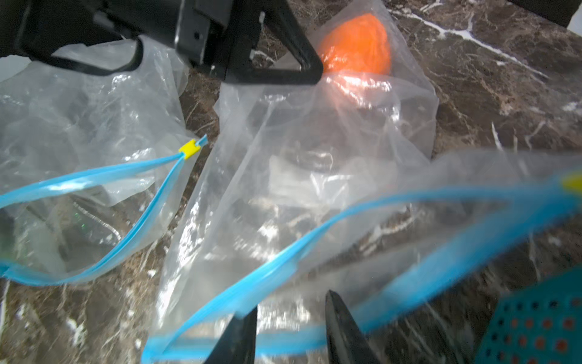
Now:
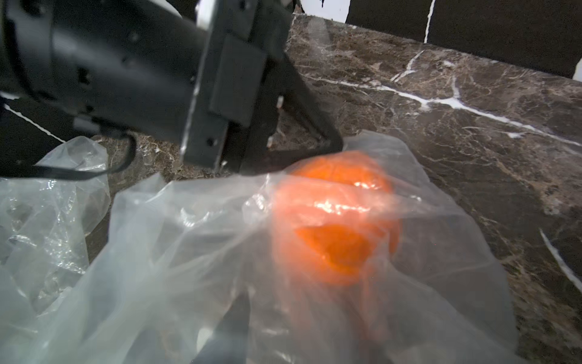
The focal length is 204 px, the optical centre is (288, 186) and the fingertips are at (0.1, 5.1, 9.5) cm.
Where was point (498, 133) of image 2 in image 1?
[490, 61]
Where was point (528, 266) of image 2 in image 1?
[476, 140]
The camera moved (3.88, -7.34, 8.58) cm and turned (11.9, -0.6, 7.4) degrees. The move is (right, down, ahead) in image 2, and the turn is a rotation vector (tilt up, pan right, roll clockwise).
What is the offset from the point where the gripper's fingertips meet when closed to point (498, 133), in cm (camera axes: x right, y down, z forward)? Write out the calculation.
Match in image 1: (490, 61)
Lens distortion: small, but non-square pixels can throw off triangulation
Depth by eye ≈ 18.3 cm
Right of the camera ≈ 18.9 cm
Down from the camera ≈ -4.5 cm
From the fingertips = (right, down, depth) - fingertips = (18.9, -4.5, 18.3) - (0.1, 5.1, 9.5) = (18.8, -9.6, 8.8) cm
Between the fingers? no
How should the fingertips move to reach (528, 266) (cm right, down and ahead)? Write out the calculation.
Match in image 1: (476, 140)
Lens distortion: small
Corrected for the turn = (476, 140) rotated by (-11.9, 0.6, -7.4) degrees = (468, 160)
Parallax in y = 160 - 266 = -106 px
Pixels from centre = 160 - 186 = -26 px
Depth = (focal length × move down - pixels from centre × move ahead) / parallax = (204 × (-7.34) - (-26) × 8.58) / (-106) = (-1497.36 - (-223.08)) / (-106) = -1274.28 / (-106) = 12.0 cm
Right of the camera ≈ 14.2 cm
Down from the camera ≈ 4.4 cm
From the fingertips = (right, down, depth) - fingertips = (14.2, 4.4, 12.0) - (0.1, 5.1, 9.5) = (14.1, -0.7, 2.5) cm
Between the fingers? no
